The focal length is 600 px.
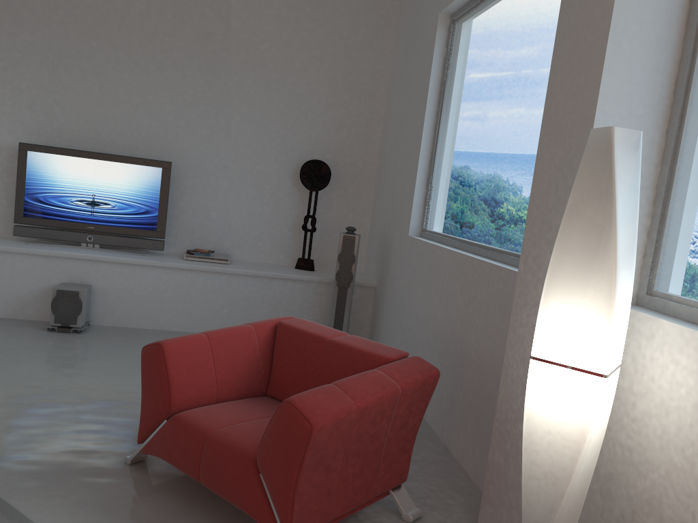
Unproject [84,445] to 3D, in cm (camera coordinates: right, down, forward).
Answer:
(-139, 97, 318)

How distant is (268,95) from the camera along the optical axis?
20.1 feet

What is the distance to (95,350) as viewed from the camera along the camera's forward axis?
4.81m

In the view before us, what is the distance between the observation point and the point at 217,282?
570 cm

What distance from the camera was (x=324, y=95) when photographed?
6237 mm

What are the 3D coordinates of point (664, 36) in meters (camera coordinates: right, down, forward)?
(1.15, -0.82, 2.21)

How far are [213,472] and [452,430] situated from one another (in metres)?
1.68

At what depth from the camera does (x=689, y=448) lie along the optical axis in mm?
1868

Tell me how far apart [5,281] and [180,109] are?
2267mm

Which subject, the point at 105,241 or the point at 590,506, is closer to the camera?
the point at 590,506

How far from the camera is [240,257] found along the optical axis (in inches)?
248

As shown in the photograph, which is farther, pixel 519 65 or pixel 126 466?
pixel 519 65

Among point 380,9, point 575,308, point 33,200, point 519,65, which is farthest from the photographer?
point 380,9

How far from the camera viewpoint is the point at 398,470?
9.38 ft

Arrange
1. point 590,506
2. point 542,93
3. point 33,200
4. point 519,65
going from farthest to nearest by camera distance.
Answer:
1. point 33,200
2. point 519,65
3. point 542,93
4. point 590,506

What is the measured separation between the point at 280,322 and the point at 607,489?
183 cm

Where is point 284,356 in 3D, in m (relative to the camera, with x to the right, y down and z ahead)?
(-0.34, 0.51, 3.22)

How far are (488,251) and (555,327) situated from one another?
189 centimetres

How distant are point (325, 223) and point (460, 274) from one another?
2791 mm

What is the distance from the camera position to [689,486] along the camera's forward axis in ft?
6.08

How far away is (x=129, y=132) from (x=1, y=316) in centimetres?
207

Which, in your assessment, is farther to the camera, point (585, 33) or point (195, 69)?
point (195, 69)

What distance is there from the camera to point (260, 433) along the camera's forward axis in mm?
2658
